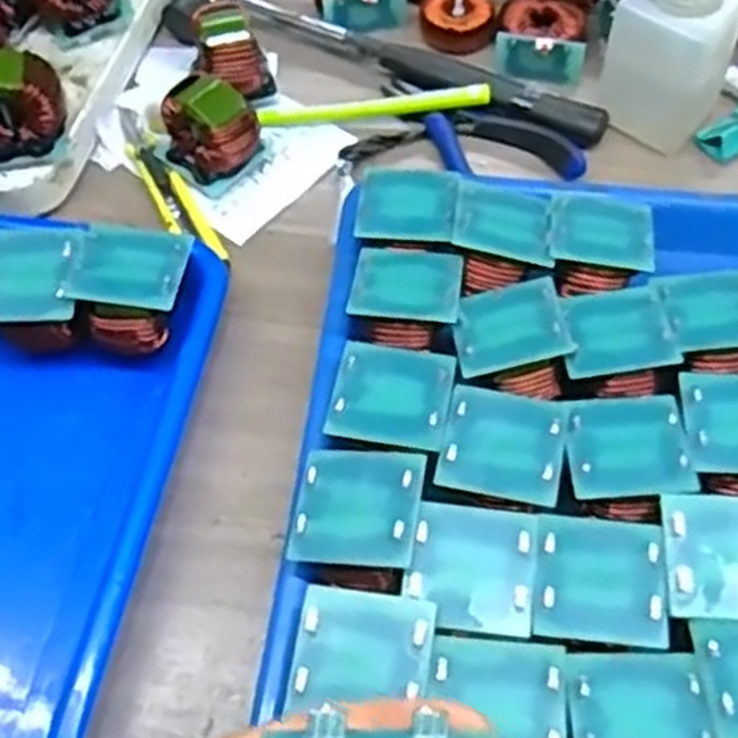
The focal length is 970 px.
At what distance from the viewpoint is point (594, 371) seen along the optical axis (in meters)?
0.395

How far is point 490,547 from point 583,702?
61mm

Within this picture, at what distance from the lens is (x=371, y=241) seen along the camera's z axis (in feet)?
1.451

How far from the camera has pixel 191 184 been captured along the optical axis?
51.7 centimetres

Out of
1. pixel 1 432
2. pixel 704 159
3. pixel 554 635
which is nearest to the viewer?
pixel 554 635

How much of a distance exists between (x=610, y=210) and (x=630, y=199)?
1.8 centimetres

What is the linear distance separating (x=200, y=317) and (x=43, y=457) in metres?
0.092

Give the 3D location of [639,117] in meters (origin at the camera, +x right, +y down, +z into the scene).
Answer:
(0.149, -0.139, 0.519)

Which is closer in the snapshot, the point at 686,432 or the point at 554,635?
the point at 554,635

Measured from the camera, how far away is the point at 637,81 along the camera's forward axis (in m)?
0.510

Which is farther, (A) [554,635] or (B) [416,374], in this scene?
(B) [416,374]

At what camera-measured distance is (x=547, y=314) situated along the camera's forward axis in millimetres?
404

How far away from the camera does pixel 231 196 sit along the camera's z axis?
51.6cm

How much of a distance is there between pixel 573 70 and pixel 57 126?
28.5 cm

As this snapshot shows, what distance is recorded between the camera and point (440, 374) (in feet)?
1.296

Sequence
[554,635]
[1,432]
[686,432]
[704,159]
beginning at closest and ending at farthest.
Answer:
[554,635], [686,432], [1,432], [704,159]

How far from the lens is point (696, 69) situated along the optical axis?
0.472m

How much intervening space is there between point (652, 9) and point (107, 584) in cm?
36.9

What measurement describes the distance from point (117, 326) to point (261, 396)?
7.2 centimetres

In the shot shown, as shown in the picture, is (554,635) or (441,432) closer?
(554,635)

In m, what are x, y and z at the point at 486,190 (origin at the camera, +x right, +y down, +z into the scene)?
(0.056, -0.085, 0.451)

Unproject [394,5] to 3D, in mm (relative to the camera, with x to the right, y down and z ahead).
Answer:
(15, -222, 575)

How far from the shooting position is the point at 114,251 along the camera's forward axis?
0.436 m
